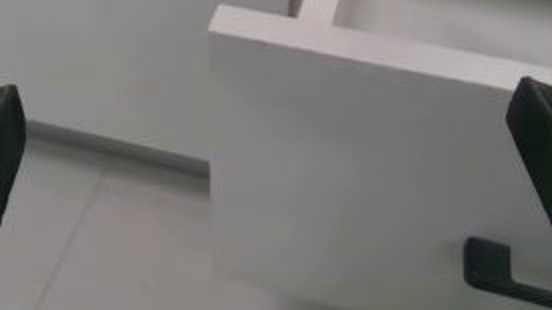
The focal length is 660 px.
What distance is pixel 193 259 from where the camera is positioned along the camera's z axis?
80.1 centimetres

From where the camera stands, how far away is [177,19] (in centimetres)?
59.6

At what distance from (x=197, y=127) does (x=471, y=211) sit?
17.61 inches

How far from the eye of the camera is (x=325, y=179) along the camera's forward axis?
0.320 meters

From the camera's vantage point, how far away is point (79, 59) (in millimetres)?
665

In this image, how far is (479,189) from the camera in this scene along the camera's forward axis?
0.303m

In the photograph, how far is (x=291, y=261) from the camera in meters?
0.385

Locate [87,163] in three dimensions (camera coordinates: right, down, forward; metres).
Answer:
(-0.260, 0.010, 0.872)

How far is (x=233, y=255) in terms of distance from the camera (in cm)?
39.4

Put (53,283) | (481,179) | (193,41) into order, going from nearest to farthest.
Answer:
1. (481,179)
2. (193,41)
3. (53,283)

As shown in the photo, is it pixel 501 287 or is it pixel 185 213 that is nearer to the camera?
pixel 501 287

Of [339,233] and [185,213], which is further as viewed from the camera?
[185,213]

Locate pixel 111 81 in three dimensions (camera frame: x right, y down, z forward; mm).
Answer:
(-178, -80, 683)

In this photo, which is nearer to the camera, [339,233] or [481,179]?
[481,179]

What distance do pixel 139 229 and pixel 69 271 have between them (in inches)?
3.89

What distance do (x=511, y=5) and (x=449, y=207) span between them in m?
0.306

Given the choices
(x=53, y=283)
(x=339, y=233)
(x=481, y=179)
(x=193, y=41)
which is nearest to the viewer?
(x=481, y=179)

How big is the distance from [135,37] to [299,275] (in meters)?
0.332

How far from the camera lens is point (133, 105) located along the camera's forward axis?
2.312 feet

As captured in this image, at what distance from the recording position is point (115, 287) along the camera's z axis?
0.772m

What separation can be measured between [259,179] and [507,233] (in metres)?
0.121

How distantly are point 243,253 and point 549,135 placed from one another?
28.5 centimetres

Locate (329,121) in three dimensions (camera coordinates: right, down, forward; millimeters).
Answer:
(22, -15, 291)
